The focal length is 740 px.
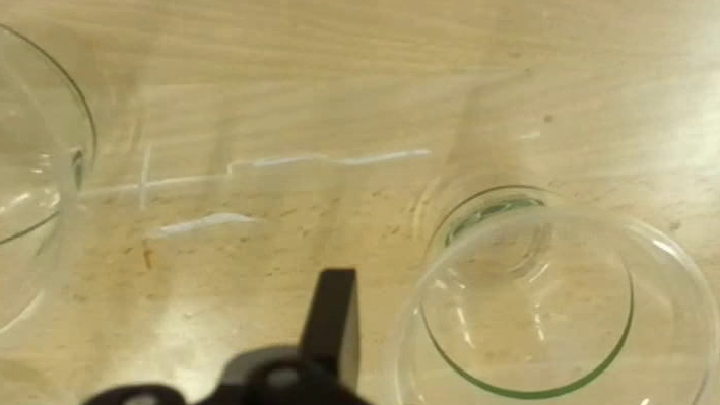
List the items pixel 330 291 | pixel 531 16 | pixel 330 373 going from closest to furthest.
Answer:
pixel 330 373, pixel 330 291, pixel 531 16

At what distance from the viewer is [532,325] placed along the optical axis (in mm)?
309

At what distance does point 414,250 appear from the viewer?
0.993 ft

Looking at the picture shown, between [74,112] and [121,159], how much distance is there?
2.3 centimetres

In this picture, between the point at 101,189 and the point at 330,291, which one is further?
the point at 101,189

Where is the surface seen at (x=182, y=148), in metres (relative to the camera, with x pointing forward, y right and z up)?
(0.296, -0.067, 0.020)

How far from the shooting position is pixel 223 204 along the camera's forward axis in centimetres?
30.1

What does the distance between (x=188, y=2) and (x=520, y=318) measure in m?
0.177

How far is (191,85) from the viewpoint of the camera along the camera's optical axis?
0.289 meters

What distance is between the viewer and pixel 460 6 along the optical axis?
0.276 metres

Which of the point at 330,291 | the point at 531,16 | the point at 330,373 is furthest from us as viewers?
the point at 531,16

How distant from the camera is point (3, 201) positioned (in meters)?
0.308

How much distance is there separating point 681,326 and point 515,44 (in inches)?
5.53

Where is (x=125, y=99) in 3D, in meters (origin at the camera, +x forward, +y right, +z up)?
(0.292, -0.086, 0.037)

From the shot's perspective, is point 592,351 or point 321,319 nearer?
point 321,319

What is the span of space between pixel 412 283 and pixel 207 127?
0.101 metres

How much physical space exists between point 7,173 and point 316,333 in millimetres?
219

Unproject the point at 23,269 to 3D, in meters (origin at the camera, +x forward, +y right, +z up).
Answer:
(0.315, -0.134, -0.028)

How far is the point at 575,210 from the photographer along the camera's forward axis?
0.295m

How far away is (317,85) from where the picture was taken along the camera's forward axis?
0.287m

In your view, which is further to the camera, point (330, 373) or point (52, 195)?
point (52, 195)

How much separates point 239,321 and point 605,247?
15.5cm

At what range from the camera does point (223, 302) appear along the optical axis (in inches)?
12.31
